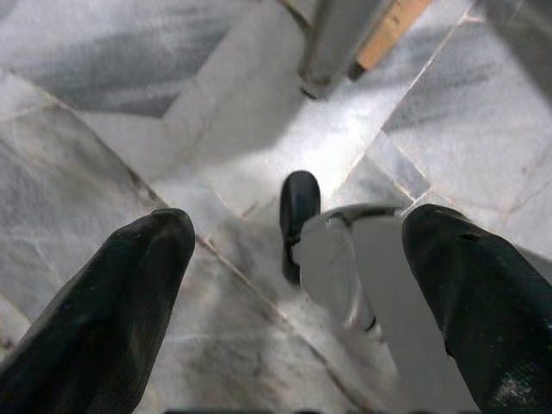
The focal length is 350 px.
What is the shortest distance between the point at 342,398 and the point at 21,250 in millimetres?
631

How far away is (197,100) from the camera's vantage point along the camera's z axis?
60.8 cm

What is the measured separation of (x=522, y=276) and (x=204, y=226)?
0.58 meters

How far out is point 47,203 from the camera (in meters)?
0.62

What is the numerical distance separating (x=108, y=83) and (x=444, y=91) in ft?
1.94

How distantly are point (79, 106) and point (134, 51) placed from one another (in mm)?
136

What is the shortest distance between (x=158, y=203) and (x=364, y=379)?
0.48 meters

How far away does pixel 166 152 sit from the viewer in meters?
0.61

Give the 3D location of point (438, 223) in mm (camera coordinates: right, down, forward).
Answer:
(41, 4, 89)

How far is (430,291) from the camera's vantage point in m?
0.09

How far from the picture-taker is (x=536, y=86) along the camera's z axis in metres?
0.62

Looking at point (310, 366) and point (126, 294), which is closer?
point (126, 294)

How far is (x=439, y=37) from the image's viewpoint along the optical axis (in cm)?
61.2

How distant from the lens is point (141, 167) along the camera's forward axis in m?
0.61

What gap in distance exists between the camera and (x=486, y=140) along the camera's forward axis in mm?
626

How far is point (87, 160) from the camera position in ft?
2.01

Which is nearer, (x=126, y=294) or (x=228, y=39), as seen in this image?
(x=126, y=294)

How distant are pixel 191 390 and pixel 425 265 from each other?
2.142ft

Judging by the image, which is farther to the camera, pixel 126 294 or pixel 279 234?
pixel 279 234

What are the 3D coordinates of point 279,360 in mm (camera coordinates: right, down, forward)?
(4, 274, 628)

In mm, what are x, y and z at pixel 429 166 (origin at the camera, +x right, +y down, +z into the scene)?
(274, -72, 624)
